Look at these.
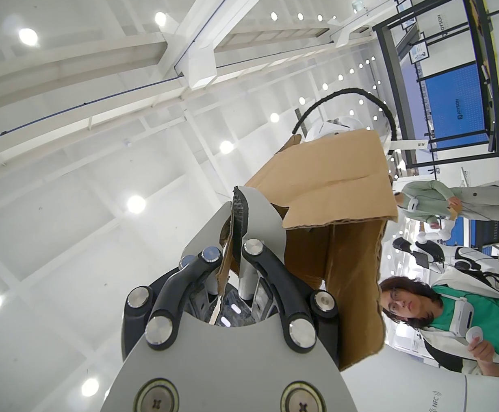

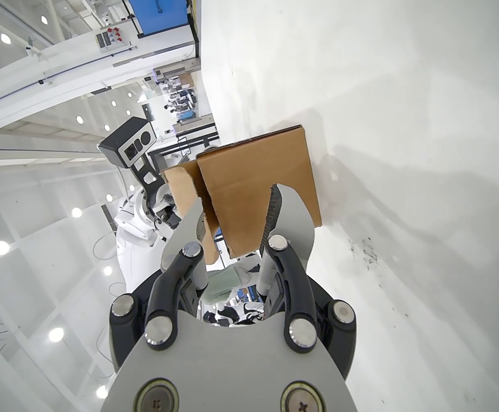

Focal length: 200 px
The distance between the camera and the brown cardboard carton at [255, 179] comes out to 14 centimetres.
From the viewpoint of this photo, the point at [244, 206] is 14 centimetres away.
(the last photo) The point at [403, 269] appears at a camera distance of 10 centimetres.
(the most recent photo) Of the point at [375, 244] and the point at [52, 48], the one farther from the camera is the point at [52, 48].
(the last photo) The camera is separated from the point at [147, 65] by 304 centimetres.
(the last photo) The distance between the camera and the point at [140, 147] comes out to 29 centimetres.
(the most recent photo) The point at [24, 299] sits 275 centimetres from the camera.
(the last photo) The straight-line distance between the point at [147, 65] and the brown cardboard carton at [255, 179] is 416 centimetres.
